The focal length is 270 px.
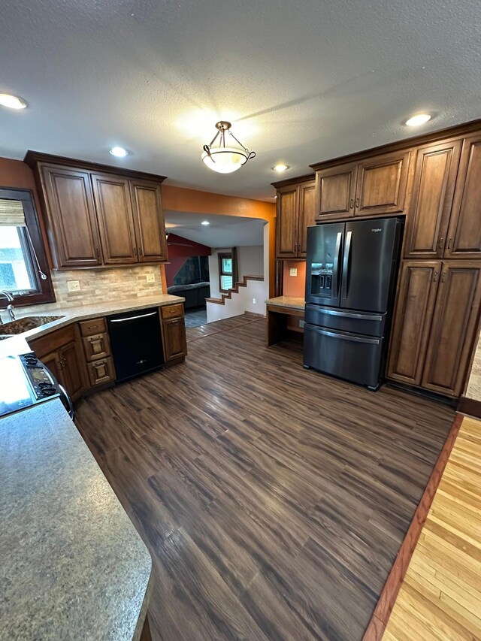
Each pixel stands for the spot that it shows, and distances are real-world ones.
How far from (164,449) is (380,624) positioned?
1572 mm

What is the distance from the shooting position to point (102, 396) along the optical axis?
2.84 metres

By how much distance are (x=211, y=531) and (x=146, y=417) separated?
49.8 inches

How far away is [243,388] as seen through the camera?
3.01 metres

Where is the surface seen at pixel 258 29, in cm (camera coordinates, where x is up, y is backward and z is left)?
(129, -118, -8)

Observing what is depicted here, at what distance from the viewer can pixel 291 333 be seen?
4488mm

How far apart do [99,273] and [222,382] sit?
6.48 feet

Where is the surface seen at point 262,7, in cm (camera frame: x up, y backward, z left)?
(127, -107, -9)

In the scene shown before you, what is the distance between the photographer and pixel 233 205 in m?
4.54

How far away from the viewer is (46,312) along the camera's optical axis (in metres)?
2.81

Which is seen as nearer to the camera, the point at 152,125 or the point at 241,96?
the point at 241,96

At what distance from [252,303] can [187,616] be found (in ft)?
18.7

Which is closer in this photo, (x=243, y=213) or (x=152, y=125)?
(x=152, y=125)

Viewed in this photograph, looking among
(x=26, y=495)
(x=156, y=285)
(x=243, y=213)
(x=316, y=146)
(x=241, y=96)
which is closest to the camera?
(x=26, y=495)

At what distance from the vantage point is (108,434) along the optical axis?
226 cm

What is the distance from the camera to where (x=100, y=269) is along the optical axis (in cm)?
314

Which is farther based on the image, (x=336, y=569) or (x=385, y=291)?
(x=385, y=291)

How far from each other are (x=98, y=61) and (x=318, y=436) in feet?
9.16

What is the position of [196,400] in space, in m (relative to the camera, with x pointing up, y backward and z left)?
(-0.84, -2.78, 0.46)

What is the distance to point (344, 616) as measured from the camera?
44.8 inches

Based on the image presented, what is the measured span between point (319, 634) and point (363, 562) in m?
0.39

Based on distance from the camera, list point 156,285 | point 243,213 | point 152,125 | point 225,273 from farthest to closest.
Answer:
point 225,273, point 243,213, point 156,285, point 152,125

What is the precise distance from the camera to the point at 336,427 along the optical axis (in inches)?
91.4
